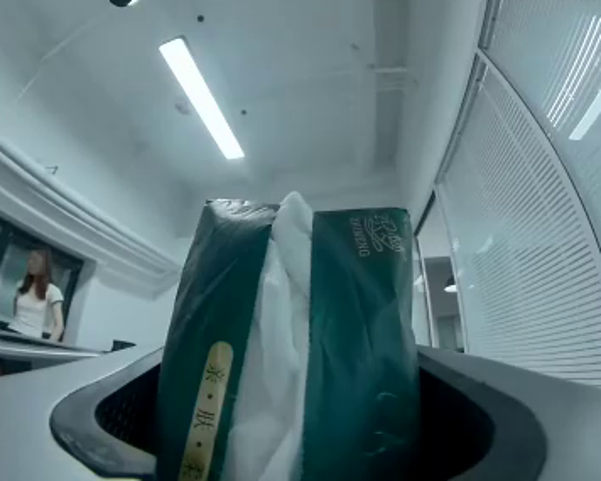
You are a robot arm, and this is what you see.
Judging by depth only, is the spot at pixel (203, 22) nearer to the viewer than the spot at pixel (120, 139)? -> yep
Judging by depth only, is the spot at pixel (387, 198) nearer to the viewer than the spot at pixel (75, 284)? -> nope
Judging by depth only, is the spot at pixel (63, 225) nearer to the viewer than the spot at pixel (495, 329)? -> nope
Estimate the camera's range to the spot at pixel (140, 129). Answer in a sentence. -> The spot at pixel (140, 129) lies at roughly 2.58 m from the camera.
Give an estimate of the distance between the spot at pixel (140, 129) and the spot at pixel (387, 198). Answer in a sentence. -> The direct distance between the spot at pixel (140, 129) and the spot at pixel (387, 198) works out to 3.22 m.
